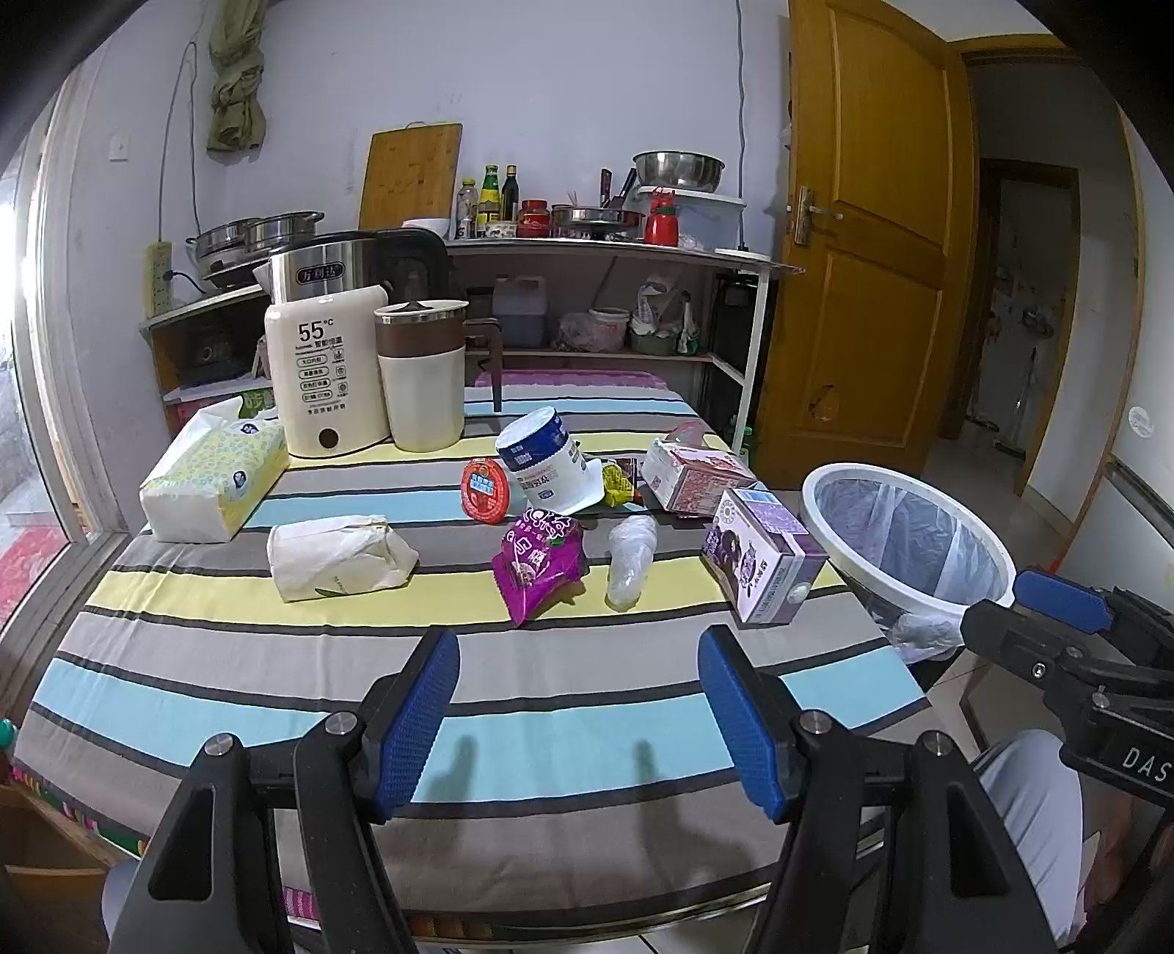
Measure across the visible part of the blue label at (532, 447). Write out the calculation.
Real size ≈ 4.5 cm
Opposite edges: (507, 465), (564, 427)
Size in pixels = √((564 − 507)² + (465 − 427)²) = 69 px
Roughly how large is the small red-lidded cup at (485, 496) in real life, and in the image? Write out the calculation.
Real size ≈ 4.6 cm
Opposite edges: (485, 458), (485, 523)
Size in pixels = 523 − 458 = 65 px
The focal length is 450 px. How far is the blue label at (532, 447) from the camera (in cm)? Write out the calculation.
Depth = focal length × real size / size in pixels = 450 × 4.5 / 69 = 29.3 cm
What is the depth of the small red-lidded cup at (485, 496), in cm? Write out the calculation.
Depth = focal length × real size / size in pixels = 450 × 4.6 / 65 = 31.8 cm
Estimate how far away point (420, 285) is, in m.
0.410
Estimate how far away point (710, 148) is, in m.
1.085
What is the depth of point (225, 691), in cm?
17.0
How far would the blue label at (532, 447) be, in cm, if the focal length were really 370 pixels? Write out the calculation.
Depth = focal length × real size / size in pixels = 370 × 4.5 / 69 = 24.1 cm
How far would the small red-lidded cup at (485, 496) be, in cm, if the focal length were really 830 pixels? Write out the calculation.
Depth = focal length × real size / size in pixels = 830 × 4.6 / 65 = 58.7 cm
